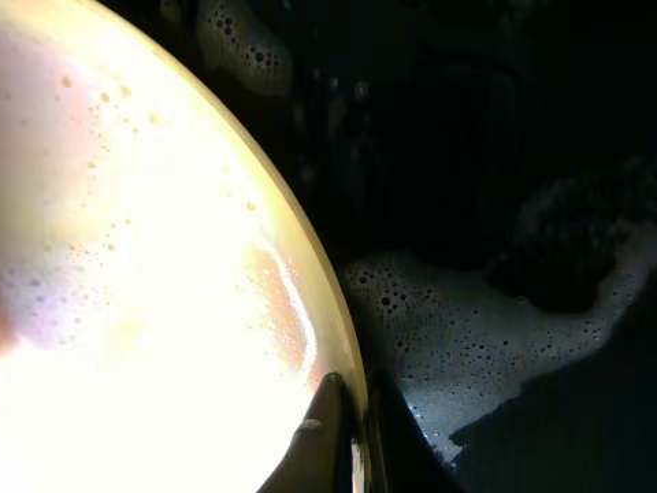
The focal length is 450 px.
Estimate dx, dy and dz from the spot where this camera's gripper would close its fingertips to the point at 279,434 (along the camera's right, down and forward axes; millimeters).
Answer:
(-16, 12, 15)

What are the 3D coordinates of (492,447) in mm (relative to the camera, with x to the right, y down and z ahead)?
(39, 48, 104)

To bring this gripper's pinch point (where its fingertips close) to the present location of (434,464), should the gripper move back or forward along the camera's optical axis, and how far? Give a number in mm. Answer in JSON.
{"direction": "back", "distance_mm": 37}

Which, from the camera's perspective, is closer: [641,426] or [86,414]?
[641,426]

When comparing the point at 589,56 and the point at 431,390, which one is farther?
the point at 431,390

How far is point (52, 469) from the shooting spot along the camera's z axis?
126mm

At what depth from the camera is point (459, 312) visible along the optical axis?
3.80 inches

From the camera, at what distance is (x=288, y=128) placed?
0.300 ft

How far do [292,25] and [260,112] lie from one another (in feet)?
0.060

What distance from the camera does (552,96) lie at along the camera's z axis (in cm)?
8.3

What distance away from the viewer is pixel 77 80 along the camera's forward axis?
0.096 m

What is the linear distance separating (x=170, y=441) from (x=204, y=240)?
0.057 meters

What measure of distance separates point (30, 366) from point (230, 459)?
5.8cm

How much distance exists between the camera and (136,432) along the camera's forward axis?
120 mm

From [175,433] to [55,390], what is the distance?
0.113 feet

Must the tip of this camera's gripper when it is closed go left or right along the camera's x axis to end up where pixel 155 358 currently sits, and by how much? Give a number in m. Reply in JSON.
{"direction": "left", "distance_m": 0.047}

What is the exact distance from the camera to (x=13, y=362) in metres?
0.119

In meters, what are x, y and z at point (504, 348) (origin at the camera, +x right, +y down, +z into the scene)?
(0.039, 0.023, 0.097)

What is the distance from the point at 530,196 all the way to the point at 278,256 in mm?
54

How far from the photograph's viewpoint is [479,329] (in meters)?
0.097

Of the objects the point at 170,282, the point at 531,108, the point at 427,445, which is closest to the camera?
the point at 427,445

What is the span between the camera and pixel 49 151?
104 millimetres

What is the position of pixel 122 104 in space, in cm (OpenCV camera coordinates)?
(-4.3, -3.0, 9.5)

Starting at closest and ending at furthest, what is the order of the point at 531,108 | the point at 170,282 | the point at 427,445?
the point at 427,445 → the point at 531,108 → the point at 170,282

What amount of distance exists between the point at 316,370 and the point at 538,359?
0.163ft

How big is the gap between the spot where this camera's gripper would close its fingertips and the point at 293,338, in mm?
19

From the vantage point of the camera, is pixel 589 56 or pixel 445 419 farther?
pixel 445 419
